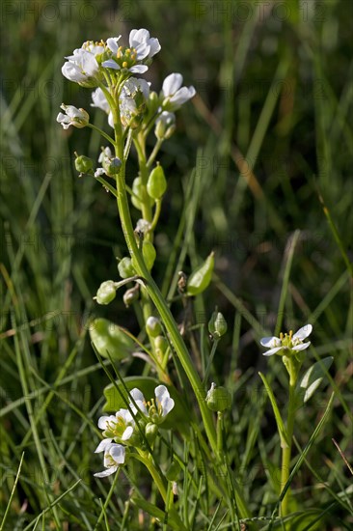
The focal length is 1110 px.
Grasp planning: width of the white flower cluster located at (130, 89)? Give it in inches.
1.2
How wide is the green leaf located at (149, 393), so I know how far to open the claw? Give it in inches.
0.5
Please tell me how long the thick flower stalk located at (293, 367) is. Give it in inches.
1.8
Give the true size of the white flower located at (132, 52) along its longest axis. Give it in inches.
0.6
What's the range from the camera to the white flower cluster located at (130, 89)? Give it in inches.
10.6
